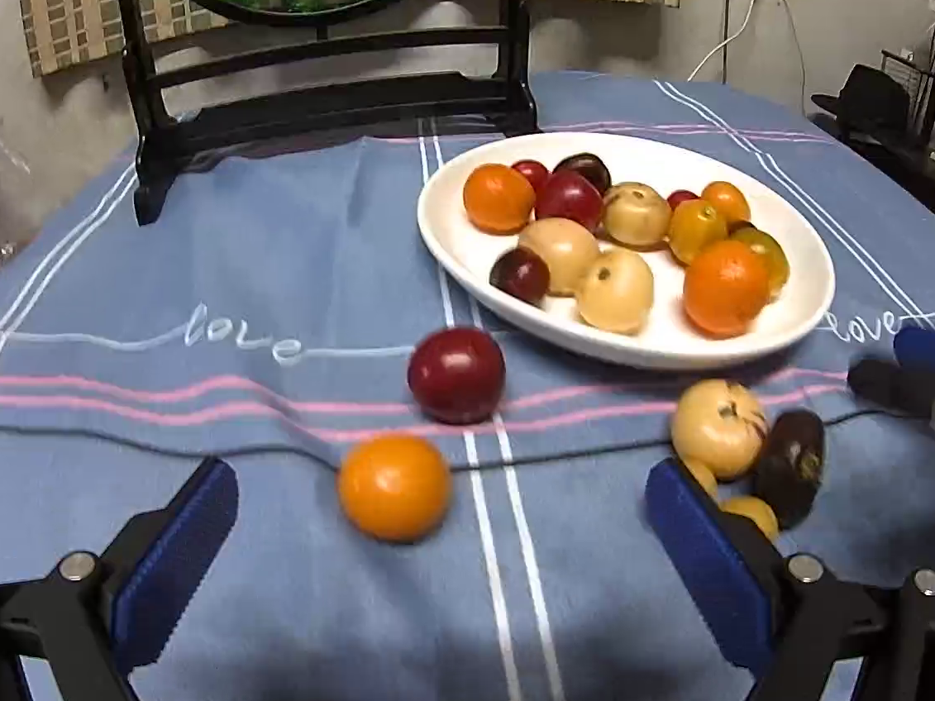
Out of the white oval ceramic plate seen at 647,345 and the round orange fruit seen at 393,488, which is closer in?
The round orange fruit
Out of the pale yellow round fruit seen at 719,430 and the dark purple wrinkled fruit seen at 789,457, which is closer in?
The dark purple wrinkled fruit
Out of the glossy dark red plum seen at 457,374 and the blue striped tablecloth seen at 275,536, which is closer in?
The blue striped tablecloth
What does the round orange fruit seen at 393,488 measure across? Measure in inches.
1.5 in
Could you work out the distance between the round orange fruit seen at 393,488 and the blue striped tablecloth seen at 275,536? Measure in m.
0.052 m
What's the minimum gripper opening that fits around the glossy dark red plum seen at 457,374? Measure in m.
0.039 m
